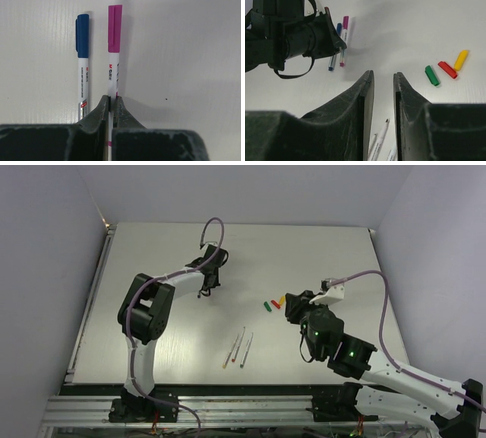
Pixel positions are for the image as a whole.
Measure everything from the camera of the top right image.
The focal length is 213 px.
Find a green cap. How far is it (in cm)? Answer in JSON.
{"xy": [431, 76], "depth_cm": 40.0}
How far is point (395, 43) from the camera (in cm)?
48.5
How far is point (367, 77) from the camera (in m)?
0.130
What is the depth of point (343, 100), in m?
0.091
